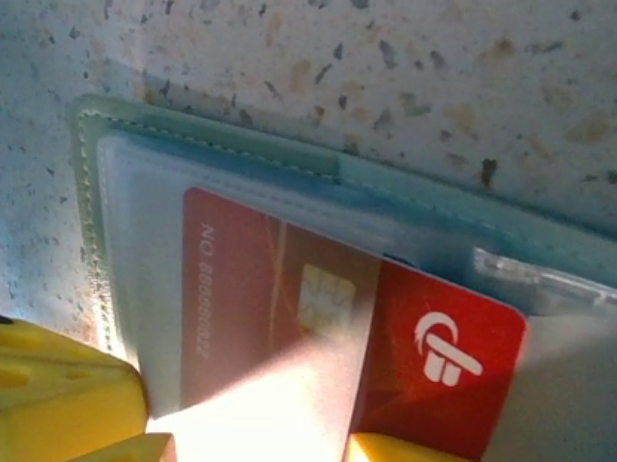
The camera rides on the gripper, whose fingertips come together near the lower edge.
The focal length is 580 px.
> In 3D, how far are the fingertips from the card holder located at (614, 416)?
About 5.0 centimeters from the card holder located at (614, 416).
